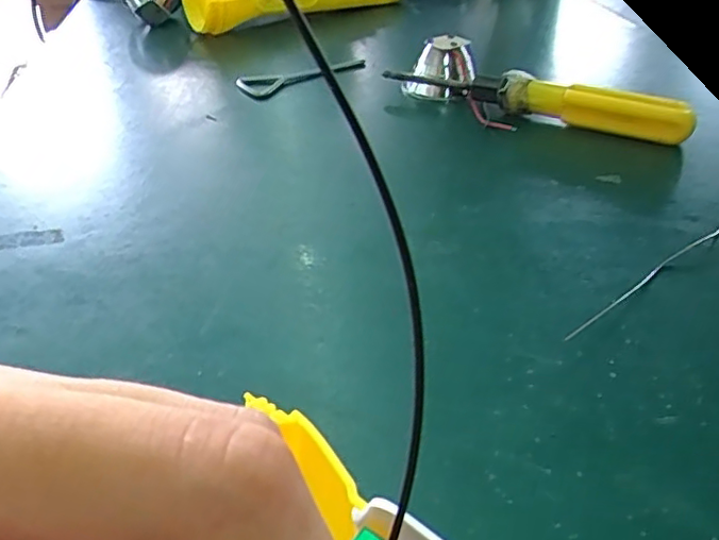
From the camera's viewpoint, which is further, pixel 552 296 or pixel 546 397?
pixel 552 296

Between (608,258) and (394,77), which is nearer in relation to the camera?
(608,258)

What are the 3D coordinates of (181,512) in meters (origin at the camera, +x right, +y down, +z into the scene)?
(-0.018, 0.024, 0.066)

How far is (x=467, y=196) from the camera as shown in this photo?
0.848 feet

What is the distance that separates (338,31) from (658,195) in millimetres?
296

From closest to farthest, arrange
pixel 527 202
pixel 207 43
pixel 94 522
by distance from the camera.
1. pixel 94 522
2. pixel 527 202
3. pixel 207 43

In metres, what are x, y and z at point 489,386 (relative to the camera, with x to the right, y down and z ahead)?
(0.035, 0.031, 0.175)

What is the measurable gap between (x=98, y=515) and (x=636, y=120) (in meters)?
0.28

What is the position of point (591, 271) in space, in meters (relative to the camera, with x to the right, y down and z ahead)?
(0.077, 0.001, 0.216)

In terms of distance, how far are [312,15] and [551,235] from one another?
1.063ft

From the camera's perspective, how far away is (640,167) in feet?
0.90

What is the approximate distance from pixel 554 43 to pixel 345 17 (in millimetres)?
256

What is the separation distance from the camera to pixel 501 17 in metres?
0.61

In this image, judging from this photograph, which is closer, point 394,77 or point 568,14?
point 394,77

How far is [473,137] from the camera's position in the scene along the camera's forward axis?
1.004 feet

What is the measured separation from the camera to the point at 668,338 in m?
0.19

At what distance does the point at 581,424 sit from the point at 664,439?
19mm

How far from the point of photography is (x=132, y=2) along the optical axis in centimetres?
47.6

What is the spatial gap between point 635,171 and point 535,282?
9.3 cm

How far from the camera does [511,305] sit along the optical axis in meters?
0.20

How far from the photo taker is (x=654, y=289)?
0.21m

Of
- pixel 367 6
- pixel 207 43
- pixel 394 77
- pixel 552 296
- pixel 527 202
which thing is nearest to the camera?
pixel 552 296

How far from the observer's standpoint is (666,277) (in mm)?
213
